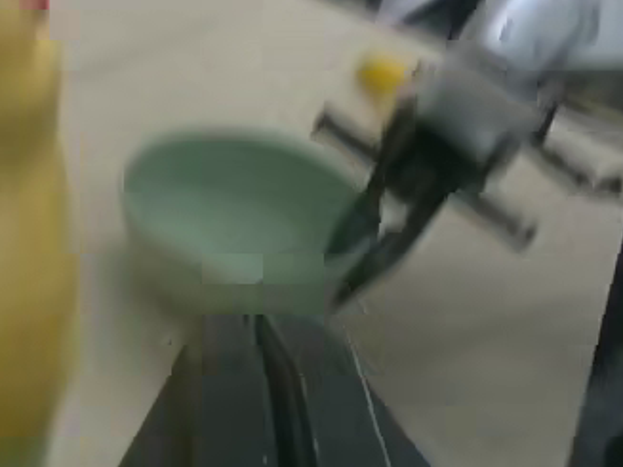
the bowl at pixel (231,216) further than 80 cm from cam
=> no
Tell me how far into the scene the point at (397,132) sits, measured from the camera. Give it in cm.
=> Around 36.8 cm.
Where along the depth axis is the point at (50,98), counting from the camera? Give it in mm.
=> Roughly 93 mm.
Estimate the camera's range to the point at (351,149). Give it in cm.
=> About 40.1 cm from the camera.
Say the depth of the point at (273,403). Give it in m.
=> Depth: 0.072 m.
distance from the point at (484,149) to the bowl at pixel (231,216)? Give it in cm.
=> 13.7 cm or so.
